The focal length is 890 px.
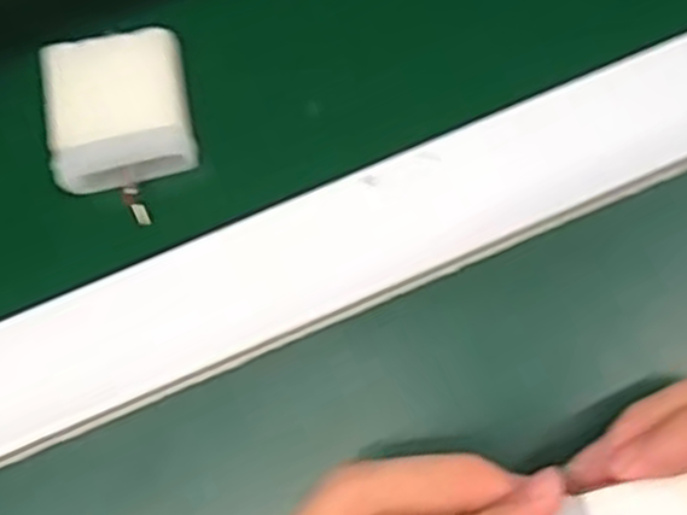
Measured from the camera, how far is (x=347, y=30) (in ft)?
2.151

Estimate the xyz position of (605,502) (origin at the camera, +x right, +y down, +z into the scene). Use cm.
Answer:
(6.2, 5.7, 21.0)

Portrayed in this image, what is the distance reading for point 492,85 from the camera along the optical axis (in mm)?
627

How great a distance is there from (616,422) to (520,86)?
0.429 meters

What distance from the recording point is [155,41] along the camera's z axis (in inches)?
11.81

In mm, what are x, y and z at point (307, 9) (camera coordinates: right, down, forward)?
(-25, -187, 657)

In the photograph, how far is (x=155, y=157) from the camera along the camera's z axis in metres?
0.295

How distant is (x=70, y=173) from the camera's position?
293 millimetres

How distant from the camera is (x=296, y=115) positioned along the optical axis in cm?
68.4

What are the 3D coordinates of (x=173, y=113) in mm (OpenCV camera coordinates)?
(-55, -48, 296)

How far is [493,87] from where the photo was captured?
0.628 meters

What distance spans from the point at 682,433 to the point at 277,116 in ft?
1.715

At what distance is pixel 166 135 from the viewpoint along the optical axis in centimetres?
29.4

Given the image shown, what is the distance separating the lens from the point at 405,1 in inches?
24.94

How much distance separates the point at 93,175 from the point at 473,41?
393 millimetres
